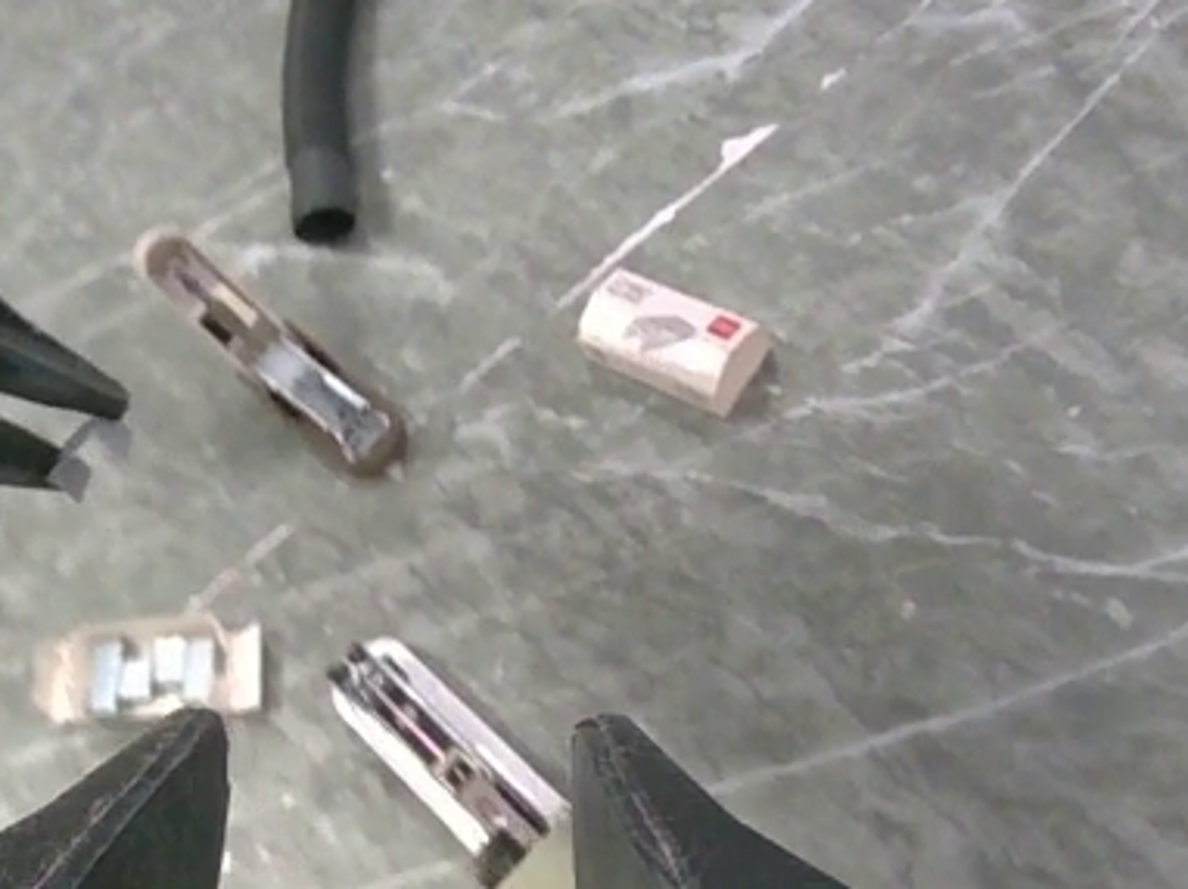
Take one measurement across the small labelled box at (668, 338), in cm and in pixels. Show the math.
Physical size ≈ 5.9 cm
Endpoints: (585, 303), (754, 375)
Size in the image = √((754 - 585)² + (375 - 303)²) = 184 px
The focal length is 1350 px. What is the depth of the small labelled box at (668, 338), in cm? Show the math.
Distance from the camera = focal length × physical size / size in the image = 1350 × 5.9 / 184 = 43.3 cm
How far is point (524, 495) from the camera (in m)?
0.45
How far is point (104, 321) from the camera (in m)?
0.55
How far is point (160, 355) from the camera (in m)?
0.53
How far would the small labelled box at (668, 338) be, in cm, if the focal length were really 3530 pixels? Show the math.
Distance from the camera = focal length × physical size / size in the image = 3530 × 5.9 / 184 = 113.2 cm
